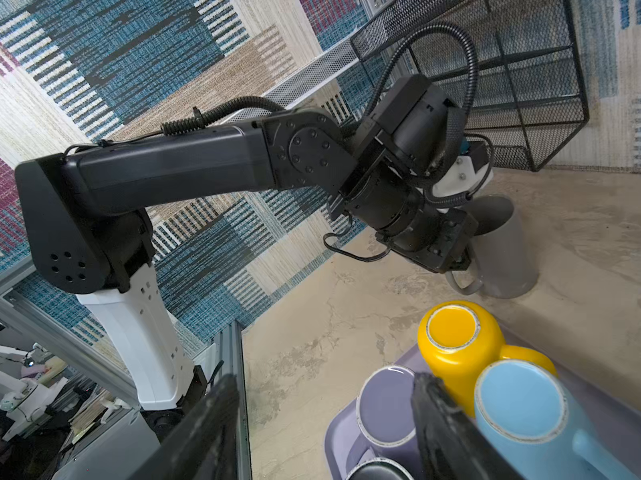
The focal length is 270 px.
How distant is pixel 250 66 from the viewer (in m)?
0.617

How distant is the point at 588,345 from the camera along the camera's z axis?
0.926ft

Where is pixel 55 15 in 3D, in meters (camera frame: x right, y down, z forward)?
(-0.483, -0.385, 0.498)

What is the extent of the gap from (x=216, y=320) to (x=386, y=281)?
48.7 cm

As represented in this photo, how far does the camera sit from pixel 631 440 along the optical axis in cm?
21.9

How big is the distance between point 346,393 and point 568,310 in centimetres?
30.3

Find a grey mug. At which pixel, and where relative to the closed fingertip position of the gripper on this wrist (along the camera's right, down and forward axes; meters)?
(501, 249), offset (0.223, -0.039, 0.234)

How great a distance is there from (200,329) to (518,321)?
28.30 inches

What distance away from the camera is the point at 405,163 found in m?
0.234

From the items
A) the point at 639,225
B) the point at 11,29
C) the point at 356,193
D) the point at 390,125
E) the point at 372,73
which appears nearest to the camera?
the point at 390,125

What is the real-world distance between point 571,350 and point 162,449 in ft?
1.271

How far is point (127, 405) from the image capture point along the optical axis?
0.730 meters

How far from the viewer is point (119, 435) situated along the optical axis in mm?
654

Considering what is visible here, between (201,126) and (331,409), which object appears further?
(331,409)

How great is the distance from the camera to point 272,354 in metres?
0.568

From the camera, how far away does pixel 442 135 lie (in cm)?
22.7

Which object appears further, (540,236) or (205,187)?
(540,236)

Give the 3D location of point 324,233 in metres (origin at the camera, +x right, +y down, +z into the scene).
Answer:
(0.012, -0.017, 0.785)
